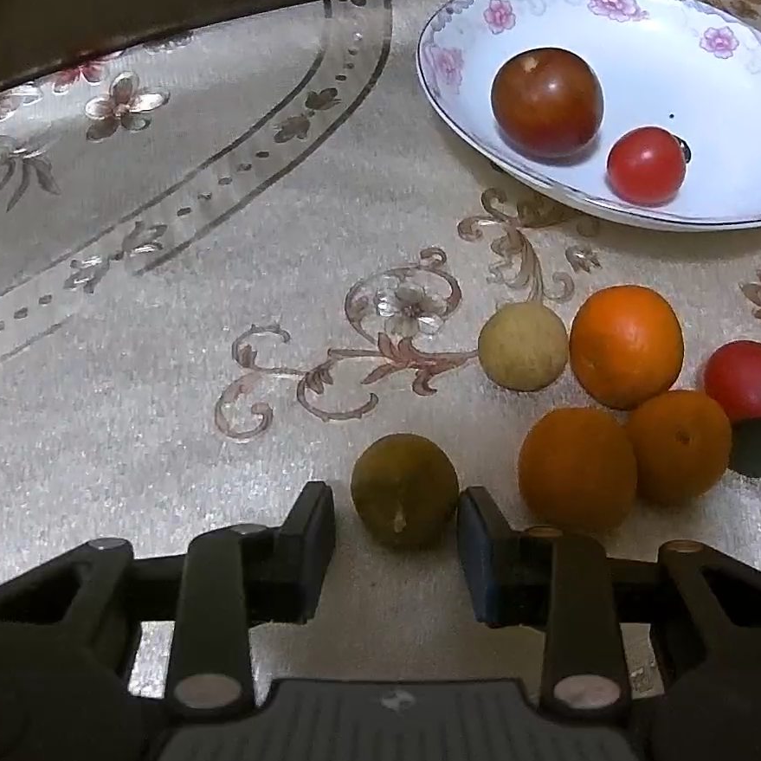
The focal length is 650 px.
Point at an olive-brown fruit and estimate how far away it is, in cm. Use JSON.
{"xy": [404, 500], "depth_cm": 14.9}
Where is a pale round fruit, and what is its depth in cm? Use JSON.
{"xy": [523, 347], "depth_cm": 17.5}
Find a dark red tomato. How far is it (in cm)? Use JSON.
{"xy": [547, 102], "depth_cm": 20.6}
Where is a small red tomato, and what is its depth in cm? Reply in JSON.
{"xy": [647, 165], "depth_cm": 20.4}
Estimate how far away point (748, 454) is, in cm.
15.8
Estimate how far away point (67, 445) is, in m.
0.174
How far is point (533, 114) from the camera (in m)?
0.208
